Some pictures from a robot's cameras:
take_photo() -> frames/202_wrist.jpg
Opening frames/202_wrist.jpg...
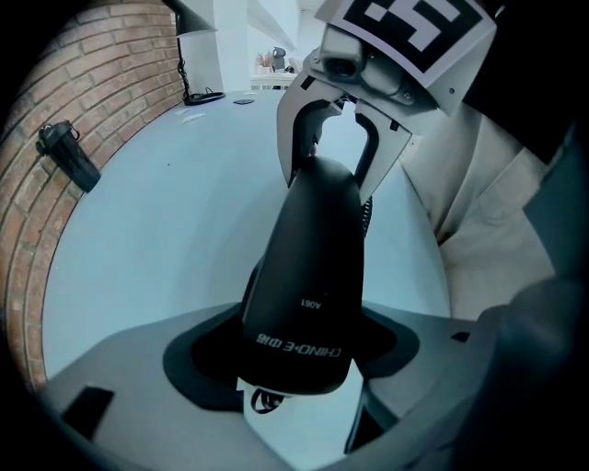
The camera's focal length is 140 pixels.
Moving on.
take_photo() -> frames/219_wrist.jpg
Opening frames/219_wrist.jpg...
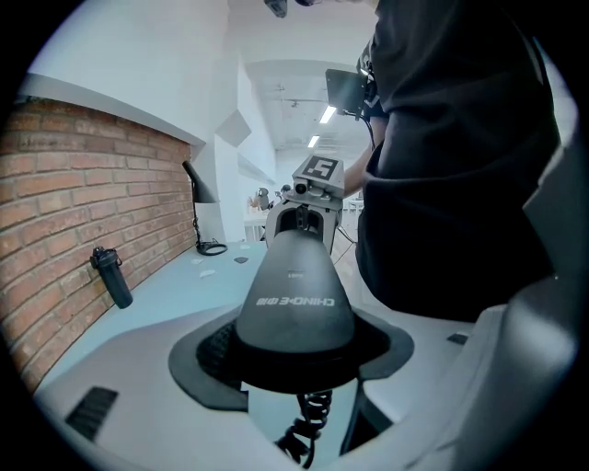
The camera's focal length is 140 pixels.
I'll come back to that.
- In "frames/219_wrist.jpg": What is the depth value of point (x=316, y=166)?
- ~0.231 m
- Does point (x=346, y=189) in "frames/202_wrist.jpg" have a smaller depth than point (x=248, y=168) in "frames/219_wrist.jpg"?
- yes
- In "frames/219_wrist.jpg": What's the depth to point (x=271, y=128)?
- ~3.344 m
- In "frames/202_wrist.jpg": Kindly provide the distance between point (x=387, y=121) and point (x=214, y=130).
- ~0.304 m
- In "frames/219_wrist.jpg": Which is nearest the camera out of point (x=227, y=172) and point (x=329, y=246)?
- point (x=329, y=246)
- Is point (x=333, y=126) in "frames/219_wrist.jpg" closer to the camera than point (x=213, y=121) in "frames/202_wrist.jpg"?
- no
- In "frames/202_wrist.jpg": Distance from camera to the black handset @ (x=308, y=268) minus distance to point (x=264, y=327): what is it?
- ~0.020 m
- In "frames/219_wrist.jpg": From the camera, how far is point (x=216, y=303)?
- ~0.354 m
